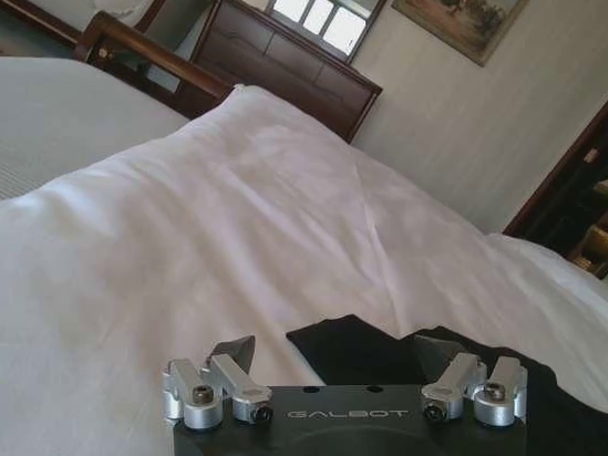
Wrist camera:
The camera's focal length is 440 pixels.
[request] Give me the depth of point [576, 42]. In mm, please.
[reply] 3108 millimeters
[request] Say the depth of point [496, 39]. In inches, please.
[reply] 122.1 inches
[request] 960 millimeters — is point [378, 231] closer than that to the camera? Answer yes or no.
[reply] yes
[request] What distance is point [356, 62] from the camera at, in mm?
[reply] 3178 millimeters
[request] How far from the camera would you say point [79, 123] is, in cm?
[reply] 87.3 centimeters
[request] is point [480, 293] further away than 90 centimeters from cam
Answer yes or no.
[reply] no
